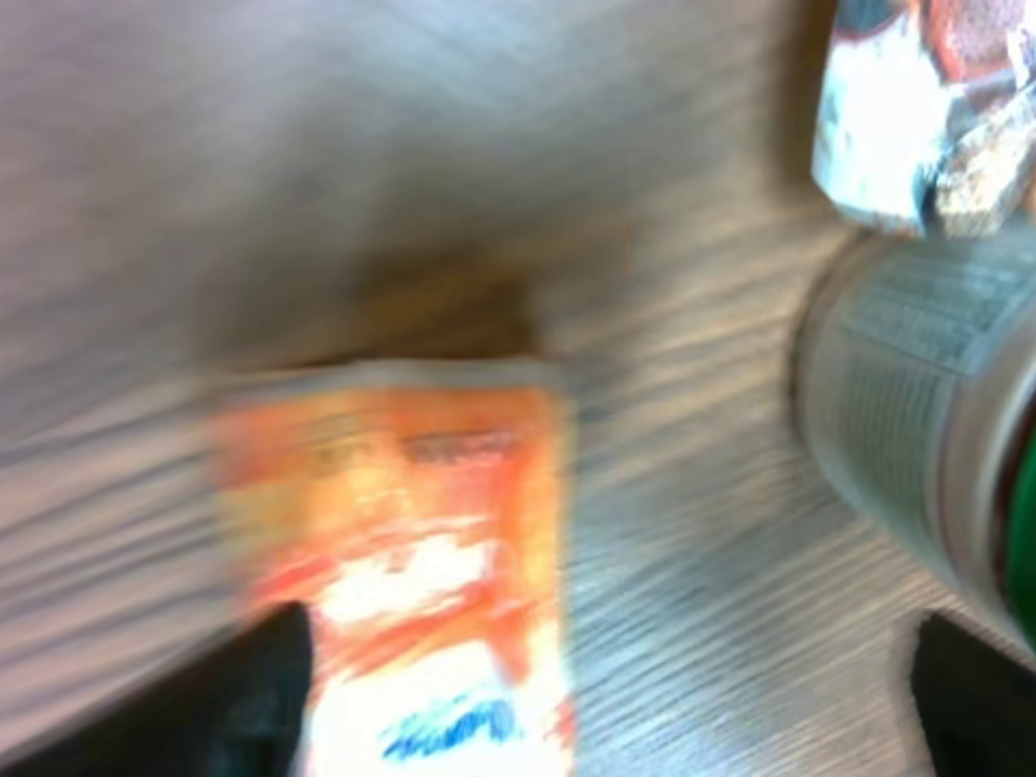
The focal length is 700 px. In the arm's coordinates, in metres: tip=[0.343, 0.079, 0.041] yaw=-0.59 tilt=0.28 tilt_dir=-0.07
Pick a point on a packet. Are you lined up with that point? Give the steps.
Packet: at (391, 456)
Spot straight below the gripper: (558, 489)
Error right in the picture ≈ -0.029 m
Error up in the picture ≈ 0.019 m
Picture right, in the arm's axes = (cos(yaw), sin(yaw)) = (cos(-0.59), sin(-0.59)) = (0.831, -0.556)
Picture up, in the arm's axes = (-sin(yaw), cos(yaw)) = (0.556, 0.831)
Move = error right × picture right + error up × picture up = -0.029 × (0.831, -0.556) + 0.019 × (0.556, 0.831) = (-0.014, 0.032) m
Target = tip + move = (0.343, 0.079) + (-0.014, 0.032) = (0.329, 0.111) m
Distance to move = √((-0.014)² + 0.032²) = 0.035 m
Lined up (within 0.02 m)? 0.035 ≥ 0.02, so no
